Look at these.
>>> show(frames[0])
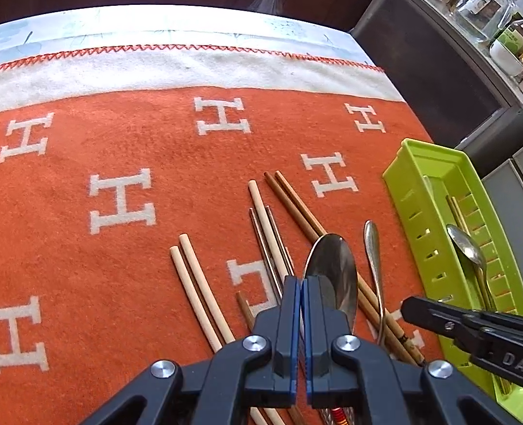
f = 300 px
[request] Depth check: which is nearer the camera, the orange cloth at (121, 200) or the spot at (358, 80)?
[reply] That would be the orange cloth at (121, 200).
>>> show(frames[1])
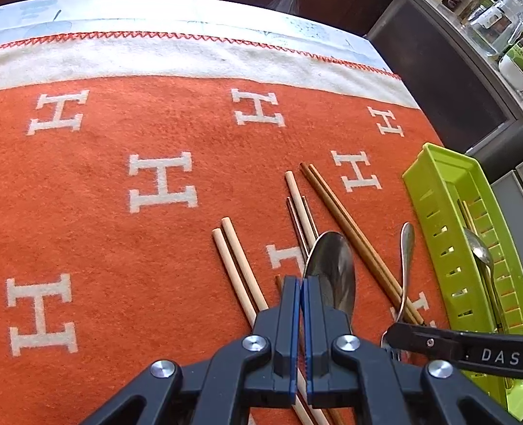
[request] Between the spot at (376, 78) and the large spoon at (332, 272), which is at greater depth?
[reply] the spot at (376, 78)
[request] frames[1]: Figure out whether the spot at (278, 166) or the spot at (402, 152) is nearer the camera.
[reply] The closer one is the spot at (278, 166).
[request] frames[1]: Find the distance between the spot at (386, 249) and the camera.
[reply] The camera is 23.7 centimetres from the spot at (386, 249).
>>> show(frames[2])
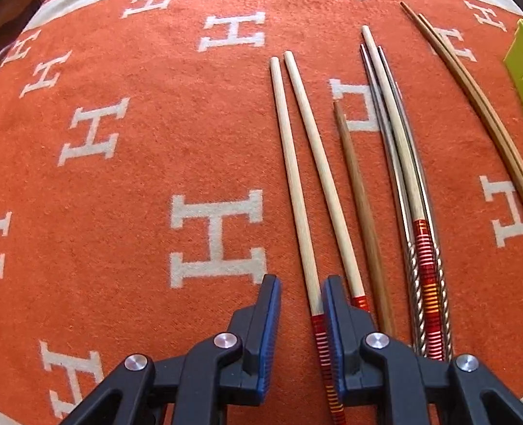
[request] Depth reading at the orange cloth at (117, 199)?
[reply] I'd say 15.0 centimetres.
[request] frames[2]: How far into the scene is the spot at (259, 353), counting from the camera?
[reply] Its depth is about 7.8 centimetres.
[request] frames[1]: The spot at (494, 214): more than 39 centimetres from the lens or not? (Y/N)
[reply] N.
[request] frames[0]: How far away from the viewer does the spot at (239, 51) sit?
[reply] About 30.7 centimetres.
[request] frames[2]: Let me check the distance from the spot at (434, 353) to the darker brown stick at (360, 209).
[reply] It's about 8.0 centimetres.
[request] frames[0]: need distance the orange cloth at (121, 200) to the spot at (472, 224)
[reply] approx 34.8 centimetres
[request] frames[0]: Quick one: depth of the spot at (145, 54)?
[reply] Roughly 26.1 centimetres.
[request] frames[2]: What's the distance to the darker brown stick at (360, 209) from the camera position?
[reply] I'd estimate 13.8 centimetres.
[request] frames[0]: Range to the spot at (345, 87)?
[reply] 34.3 centimetres or so.
